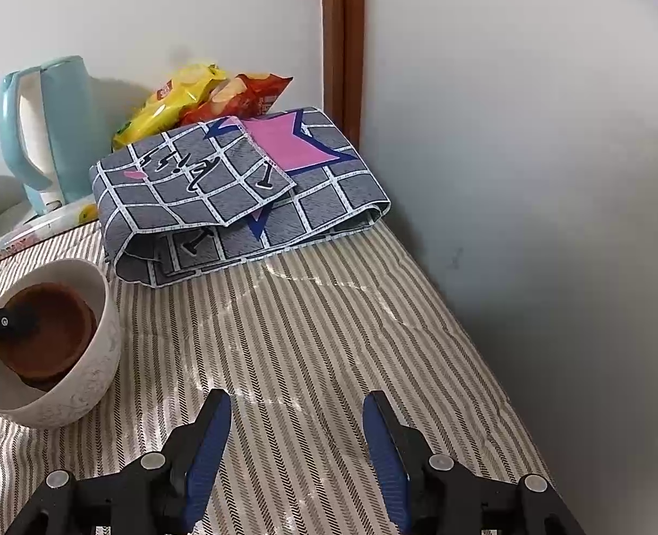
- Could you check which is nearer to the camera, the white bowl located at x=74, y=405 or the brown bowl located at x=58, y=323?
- The white bowl.
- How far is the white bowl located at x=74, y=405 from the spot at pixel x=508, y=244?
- 38.6 centimeters.
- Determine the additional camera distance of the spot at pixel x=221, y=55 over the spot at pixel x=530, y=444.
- 25.8 centimeters.
